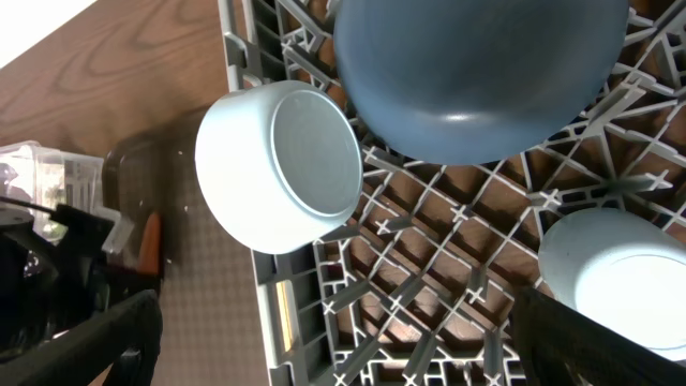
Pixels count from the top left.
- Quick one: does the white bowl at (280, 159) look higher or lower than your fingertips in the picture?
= higher
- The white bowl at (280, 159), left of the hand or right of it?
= left
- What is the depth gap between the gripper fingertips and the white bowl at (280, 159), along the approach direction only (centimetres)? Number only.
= 10.4
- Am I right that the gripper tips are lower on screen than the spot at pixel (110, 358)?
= no
